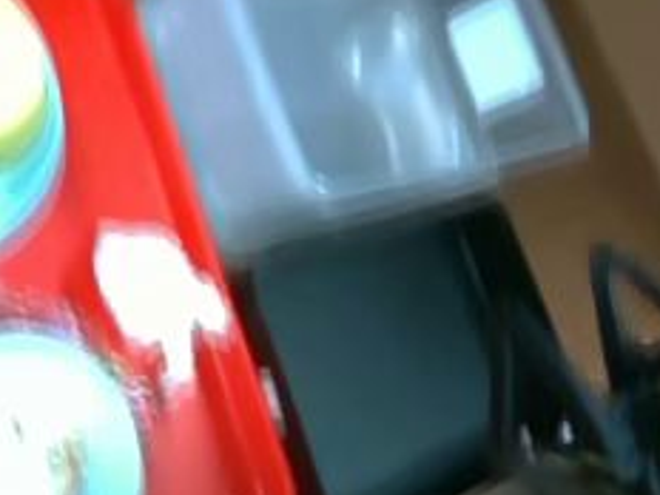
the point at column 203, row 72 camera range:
21.0 inches
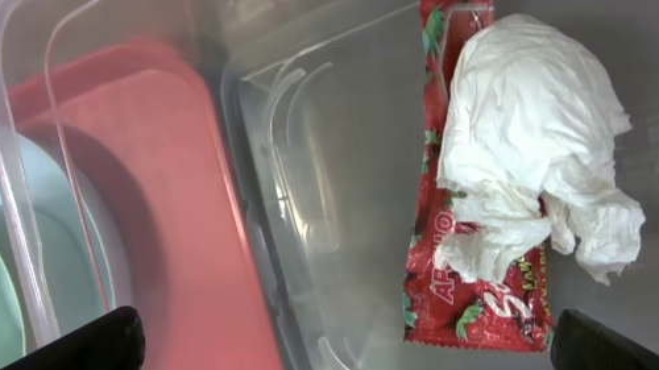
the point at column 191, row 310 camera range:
9.0 inches
